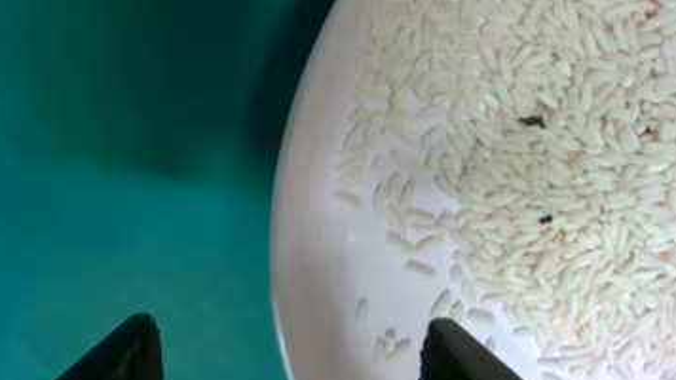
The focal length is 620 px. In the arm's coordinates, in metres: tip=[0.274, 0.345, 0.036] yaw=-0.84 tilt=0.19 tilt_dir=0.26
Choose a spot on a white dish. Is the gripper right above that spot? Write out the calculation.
White dish: at (335, 268)
Spot straight below the gripper: (274, 248)
Gap right in the image ≈ 0.011 m
Gap up in the image ≈ -0.002 m
Image right, in the arm's axes = (cos(yaw), sin(yaw)) = (cos(-0.84), sin(-0.84)) = (0.667, -0.745)
Image up, in the arm's axes = (-sin(yaw), cos(yaw)) = (0.745, 0.667)
Move = gap right * image right + gap up * image up = 0.011 * (0.667, -0.745) + (-0.002) * (0.745, 0.667) = (0.006, -0.010) m
Goal = tip + move = (0.274, 0.345) + (0.006, -0.010) = (0.280, 0.335) m
Length of the move = sqrt(0.006^2 + (-0.010)^2) = 0.012 m
Lined up (within 0.02 m)? 0.012 < 0.02, so yes
